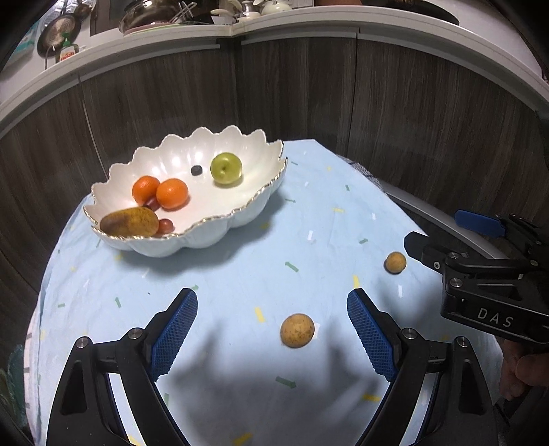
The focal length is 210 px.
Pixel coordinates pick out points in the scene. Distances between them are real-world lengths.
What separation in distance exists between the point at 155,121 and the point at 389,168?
573 mm

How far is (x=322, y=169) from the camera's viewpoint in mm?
347

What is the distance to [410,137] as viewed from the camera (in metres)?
0.316

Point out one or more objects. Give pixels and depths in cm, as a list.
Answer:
- cloth (240, 268): 21.1 cm

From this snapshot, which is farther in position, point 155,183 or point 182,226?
point 155,183

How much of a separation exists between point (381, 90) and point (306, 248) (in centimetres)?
35.0

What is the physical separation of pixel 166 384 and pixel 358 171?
388 millimetres

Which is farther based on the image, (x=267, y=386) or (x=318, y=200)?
(x=318, y=200)

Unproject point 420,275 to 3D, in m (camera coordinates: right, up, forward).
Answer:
(0.163, -0.047, 0.185)

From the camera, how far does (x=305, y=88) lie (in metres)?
0.407

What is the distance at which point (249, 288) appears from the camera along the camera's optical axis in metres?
0.193

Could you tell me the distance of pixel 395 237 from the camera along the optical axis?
0.743 feet

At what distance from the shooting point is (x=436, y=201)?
13.41 inches

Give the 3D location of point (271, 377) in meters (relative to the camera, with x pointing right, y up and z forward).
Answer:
(0.000, -0.109, 0.132)

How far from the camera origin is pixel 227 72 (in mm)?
491

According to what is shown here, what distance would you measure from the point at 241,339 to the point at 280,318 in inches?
1.47

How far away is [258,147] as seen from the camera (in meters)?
0.314

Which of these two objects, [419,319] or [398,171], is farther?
[398,171]
